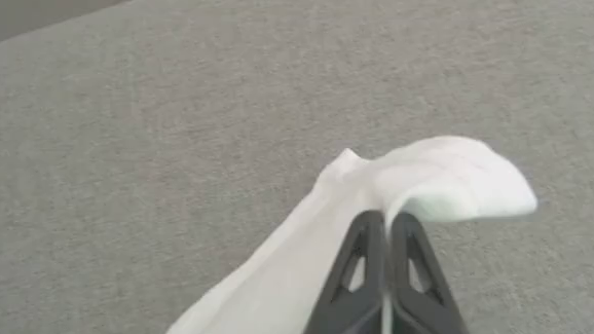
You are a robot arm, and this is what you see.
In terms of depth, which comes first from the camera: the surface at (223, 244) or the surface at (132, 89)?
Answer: The surface at (223, 244), it seems.
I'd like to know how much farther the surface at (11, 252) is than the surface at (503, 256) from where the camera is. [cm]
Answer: Roughly 4.3cm.
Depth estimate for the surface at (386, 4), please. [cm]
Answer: Roughly 24.7cm.
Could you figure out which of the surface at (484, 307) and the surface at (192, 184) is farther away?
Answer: The surface at (192, 184) is further away.
